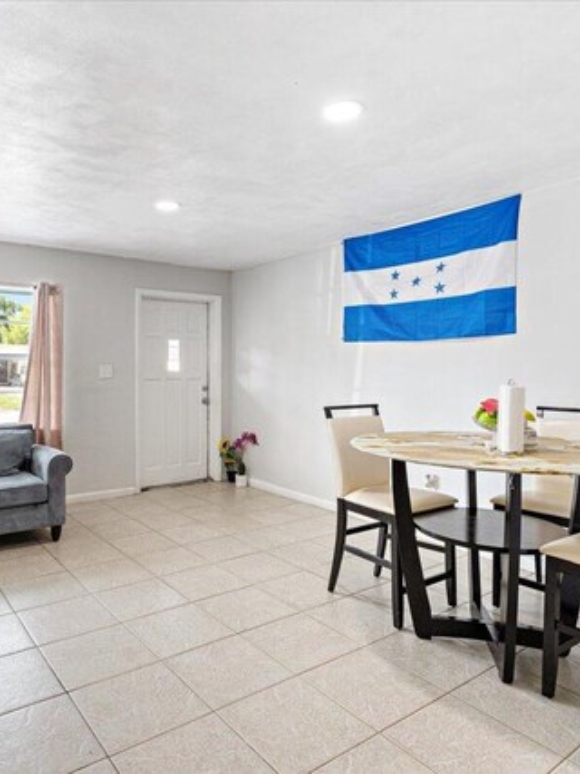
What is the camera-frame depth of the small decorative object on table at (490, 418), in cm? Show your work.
Edges: (473, 410), (534, 431)
True size across the view ~ 30.5 cm
Size in the image = sqrt((534 - 473)**2 + (431 - 410)**2) = 65 px
Focal length ~ 540 px
Distance = focal length * true size / size in the image = 540 * 30.5 / 65 = 253.4 cm
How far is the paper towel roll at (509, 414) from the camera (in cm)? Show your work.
Edges: (513, 382), (509, 454)
True size across the view ~ 30.9 cm
Size in the image = sqrt((513 - 509)**2 + (454 - 382)**2) = 72 px
Distance = focal length * true size / size in the image = 540 * 30.9 / 72 = 231.8 cm
